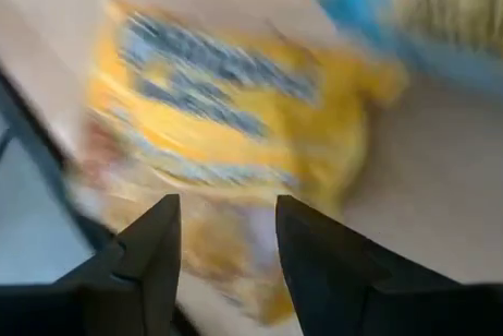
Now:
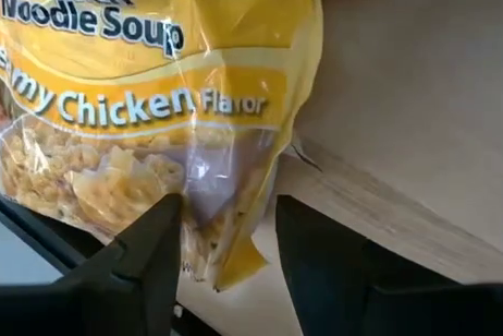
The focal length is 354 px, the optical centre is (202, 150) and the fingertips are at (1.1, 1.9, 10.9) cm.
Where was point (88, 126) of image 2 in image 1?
[182, 178]
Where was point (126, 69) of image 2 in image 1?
[220, 145]
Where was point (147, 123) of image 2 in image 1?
[229, 186]
